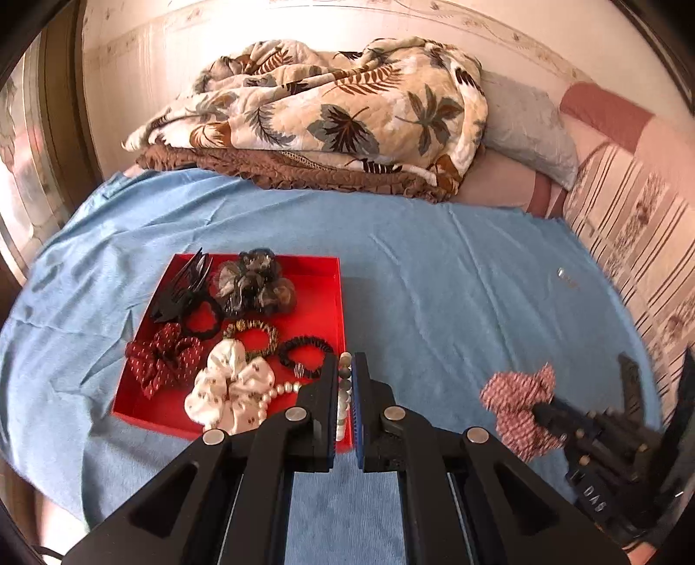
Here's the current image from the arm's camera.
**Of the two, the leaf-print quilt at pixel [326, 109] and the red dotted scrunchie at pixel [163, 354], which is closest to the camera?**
the red dotted scrunchie

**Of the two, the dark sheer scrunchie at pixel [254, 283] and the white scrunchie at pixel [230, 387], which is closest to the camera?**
the white scrunchie

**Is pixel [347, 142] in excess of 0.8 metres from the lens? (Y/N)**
N

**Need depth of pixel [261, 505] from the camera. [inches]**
1.8 inches

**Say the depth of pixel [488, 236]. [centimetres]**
49.7 centimetres

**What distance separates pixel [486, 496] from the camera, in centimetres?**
4.4 centimetres

